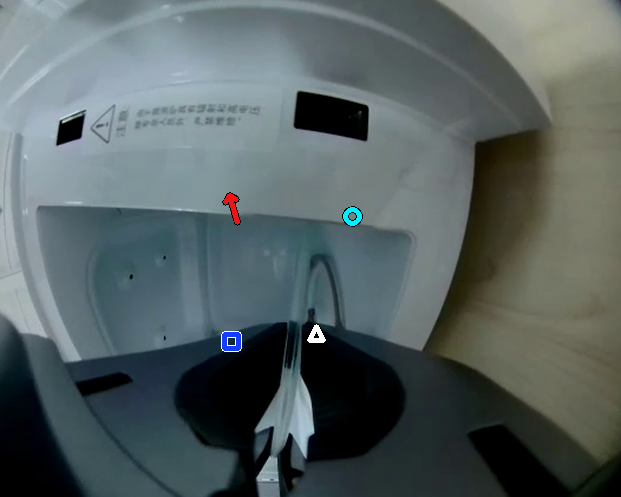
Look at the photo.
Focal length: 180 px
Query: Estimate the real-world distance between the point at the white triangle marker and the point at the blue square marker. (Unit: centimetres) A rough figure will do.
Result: 3
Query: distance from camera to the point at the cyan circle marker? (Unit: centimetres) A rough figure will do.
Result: 5
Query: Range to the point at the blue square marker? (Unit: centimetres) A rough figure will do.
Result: 6
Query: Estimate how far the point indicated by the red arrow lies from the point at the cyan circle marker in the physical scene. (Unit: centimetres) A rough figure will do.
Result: 4
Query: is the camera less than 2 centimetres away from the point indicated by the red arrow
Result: no
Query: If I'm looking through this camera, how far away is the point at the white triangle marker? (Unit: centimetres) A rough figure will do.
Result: 7
